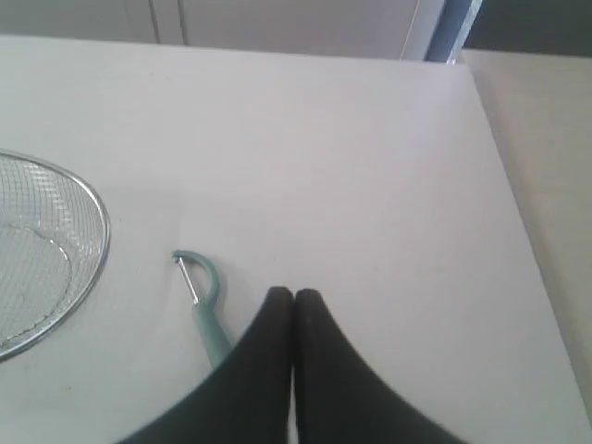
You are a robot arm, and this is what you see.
In photo terms, if a rope tied to the peeler at (202, 294) is pulled rightwards, does the peeler at (202, 294) move away from the centre or toward the centre?

toward the centre

If this photo were rotated 180 degrees, would the peeler at (202, 294) end up right of centre?

yes

The basket at (93, 232) would fall on which page of a book spread, right or left, if the image is printed mirrored?

right

